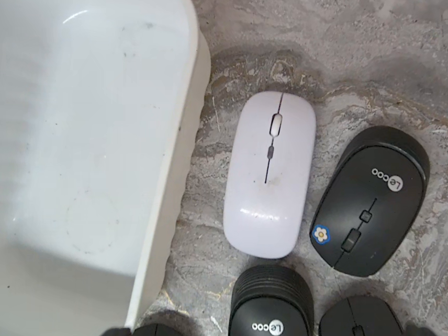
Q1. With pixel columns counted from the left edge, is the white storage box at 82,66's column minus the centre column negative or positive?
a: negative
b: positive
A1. a

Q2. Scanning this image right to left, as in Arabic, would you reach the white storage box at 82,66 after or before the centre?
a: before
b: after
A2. b

